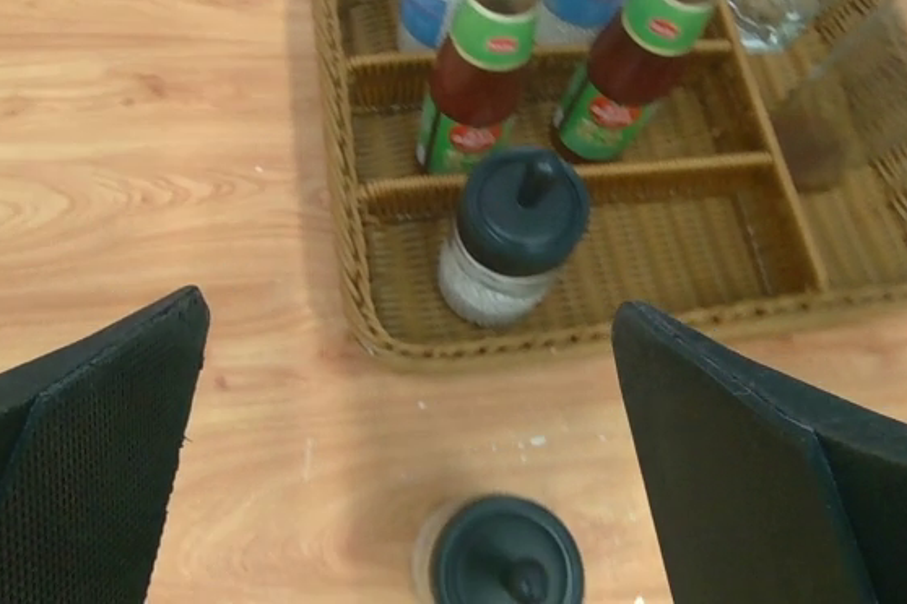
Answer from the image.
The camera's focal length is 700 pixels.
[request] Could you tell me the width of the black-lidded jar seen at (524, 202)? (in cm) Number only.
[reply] 5.5
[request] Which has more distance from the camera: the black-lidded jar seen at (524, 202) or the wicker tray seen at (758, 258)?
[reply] wicker tray
